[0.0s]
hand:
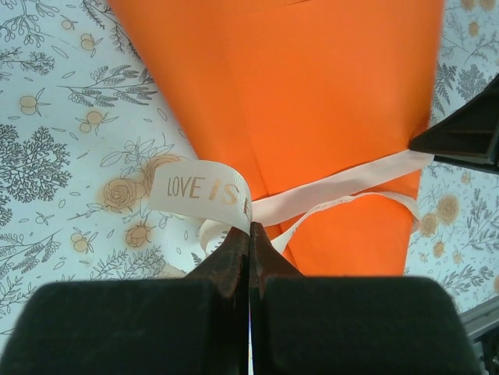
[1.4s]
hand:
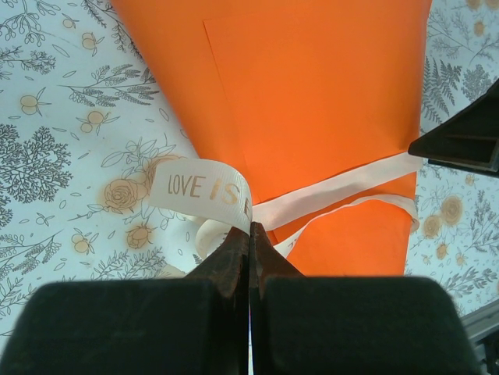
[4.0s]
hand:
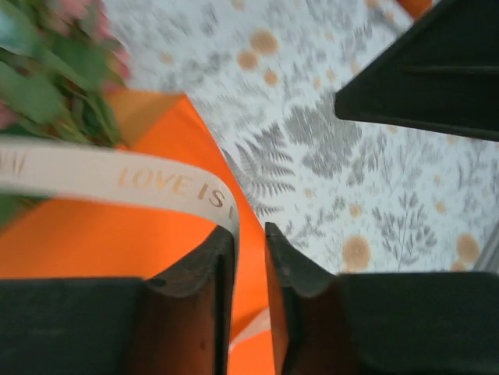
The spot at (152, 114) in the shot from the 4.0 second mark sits 35.1 cm from the camera.
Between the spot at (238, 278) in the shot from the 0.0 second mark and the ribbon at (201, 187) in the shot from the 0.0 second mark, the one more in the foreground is the spot at (238, 278) in the shot from the 0.0 second mark.
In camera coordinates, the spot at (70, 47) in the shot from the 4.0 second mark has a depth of 27.9 cm.
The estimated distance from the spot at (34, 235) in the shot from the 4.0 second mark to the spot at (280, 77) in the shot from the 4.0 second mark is 33.2 cm.
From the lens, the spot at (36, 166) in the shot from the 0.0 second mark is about 24.1 cm away.
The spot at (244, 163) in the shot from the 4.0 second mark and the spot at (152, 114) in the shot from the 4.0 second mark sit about 12.1 cm from each other.
